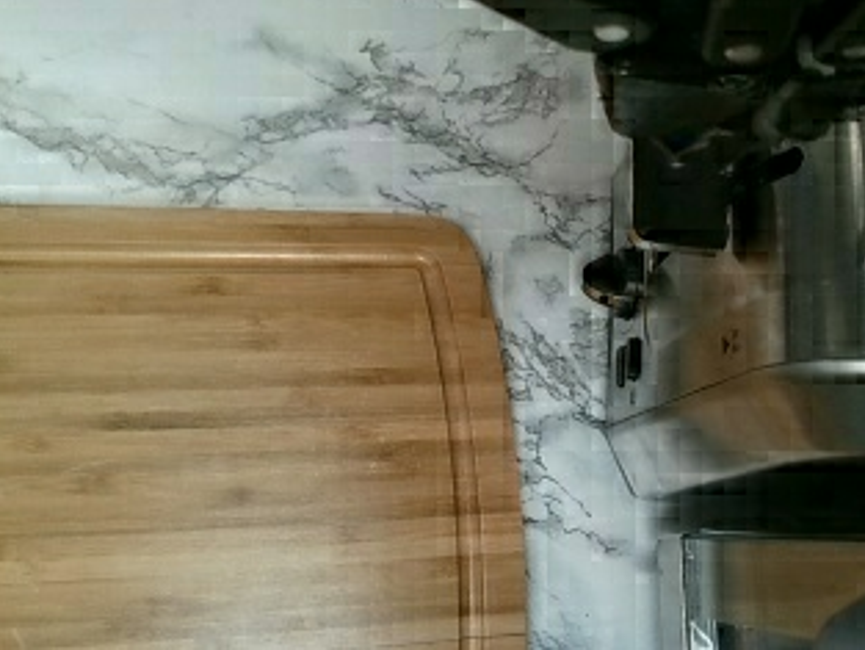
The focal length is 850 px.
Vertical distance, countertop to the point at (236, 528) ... 0.8 inches
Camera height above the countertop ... 14.2 inches
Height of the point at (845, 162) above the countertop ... 7.1 inches
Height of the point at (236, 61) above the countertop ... 0.0 inches
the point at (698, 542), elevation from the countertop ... 2.6 inches
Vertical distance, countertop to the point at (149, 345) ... 0.8 inches
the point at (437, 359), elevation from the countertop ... 0.7 inches
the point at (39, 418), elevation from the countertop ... 0.8 inches
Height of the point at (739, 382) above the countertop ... 5.7 inches
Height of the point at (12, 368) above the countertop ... 0.8 inches
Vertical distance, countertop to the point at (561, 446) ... 0.0 inches
